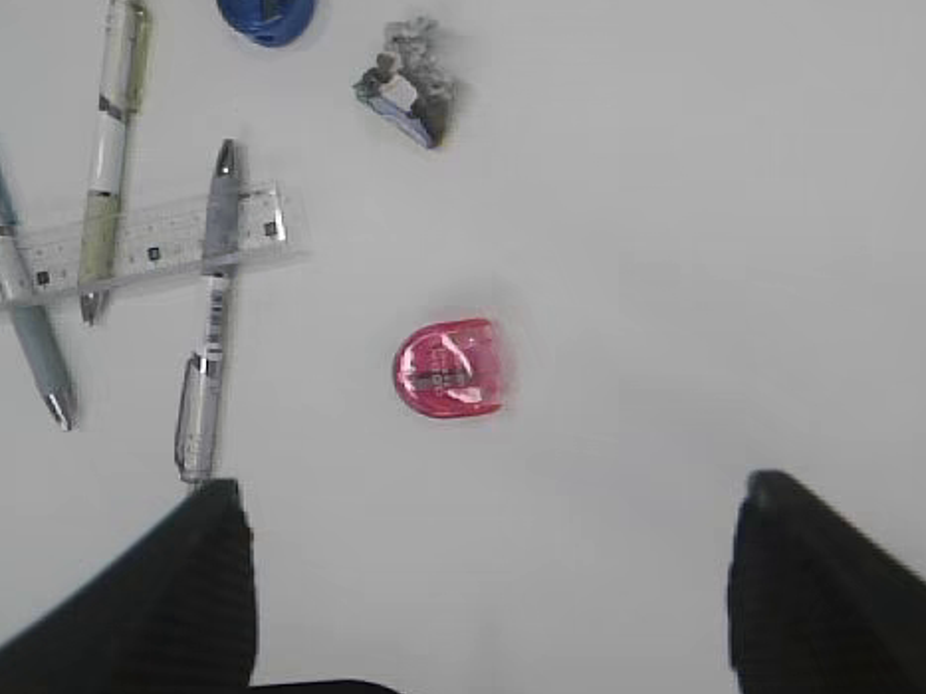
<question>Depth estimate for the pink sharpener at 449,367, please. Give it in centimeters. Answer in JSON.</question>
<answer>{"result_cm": 36.6}</answer>
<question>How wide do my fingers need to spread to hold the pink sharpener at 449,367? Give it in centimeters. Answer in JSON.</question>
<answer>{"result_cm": 4.0}</answer>
